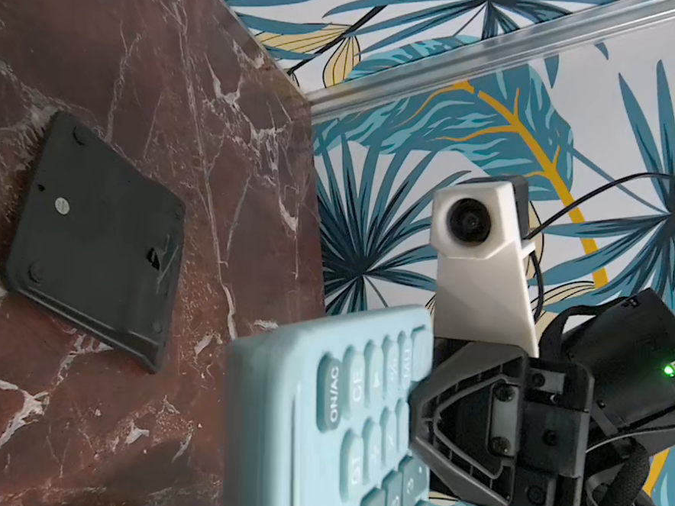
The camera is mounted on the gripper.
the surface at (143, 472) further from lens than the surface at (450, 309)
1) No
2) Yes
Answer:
2
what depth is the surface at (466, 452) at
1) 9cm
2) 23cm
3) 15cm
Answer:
2
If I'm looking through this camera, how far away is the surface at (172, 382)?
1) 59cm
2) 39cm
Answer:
2
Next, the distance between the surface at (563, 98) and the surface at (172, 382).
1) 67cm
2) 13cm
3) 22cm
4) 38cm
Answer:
1
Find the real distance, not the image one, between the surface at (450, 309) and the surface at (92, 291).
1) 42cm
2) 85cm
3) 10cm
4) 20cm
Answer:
4
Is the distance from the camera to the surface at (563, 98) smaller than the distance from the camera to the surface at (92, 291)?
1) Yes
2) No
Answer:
2
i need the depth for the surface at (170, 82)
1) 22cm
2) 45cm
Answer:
2
